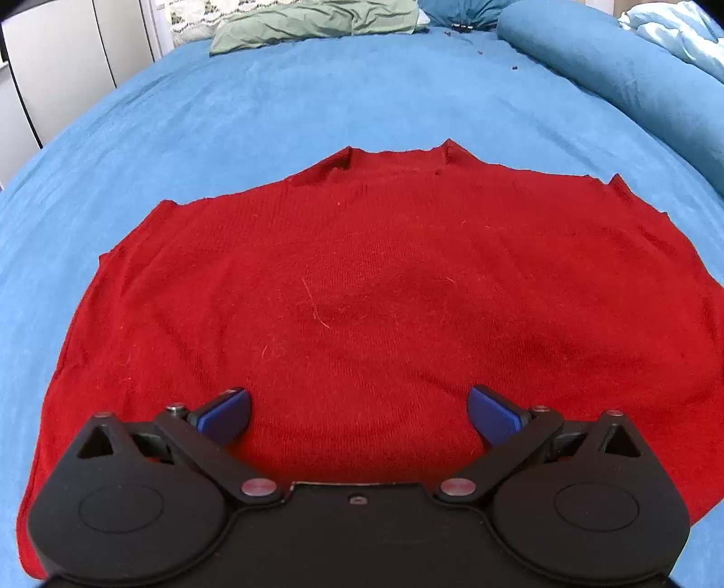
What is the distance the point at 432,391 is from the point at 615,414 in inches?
2.80

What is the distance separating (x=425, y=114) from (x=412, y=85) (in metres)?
0.115

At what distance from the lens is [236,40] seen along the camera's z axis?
0.664 metres

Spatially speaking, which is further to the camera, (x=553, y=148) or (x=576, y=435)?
(x=553, y=148)

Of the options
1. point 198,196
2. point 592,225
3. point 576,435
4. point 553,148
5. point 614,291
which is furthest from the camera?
point 553,148

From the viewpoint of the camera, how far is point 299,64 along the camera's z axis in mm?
464

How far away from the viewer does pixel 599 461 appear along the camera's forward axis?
0.059 meters

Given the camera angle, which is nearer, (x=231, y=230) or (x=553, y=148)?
(x=231, y=230)

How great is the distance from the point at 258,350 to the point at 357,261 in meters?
0.065

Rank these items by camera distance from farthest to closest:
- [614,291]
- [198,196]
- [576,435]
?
[198,196]
[614,291]
[576,435]

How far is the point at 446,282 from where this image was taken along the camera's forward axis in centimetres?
15.6

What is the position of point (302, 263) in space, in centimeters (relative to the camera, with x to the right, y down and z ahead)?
(-3.0, -2.6, 16.7)

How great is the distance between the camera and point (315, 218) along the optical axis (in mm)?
188

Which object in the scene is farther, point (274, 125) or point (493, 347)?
point (274, 125)

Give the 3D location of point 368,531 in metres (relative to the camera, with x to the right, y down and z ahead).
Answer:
(0.001, 0.038, 0.050)

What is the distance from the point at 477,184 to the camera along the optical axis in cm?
20.4

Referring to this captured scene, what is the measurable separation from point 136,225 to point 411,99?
0.311 m

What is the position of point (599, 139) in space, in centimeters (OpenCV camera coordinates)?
(28.0, -20.6, 28.2)

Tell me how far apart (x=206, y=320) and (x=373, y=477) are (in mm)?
105

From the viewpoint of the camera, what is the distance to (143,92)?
0.482 m

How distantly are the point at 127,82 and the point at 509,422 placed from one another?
1.042m

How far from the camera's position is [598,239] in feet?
0.561

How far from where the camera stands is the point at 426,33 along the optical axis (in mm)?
692
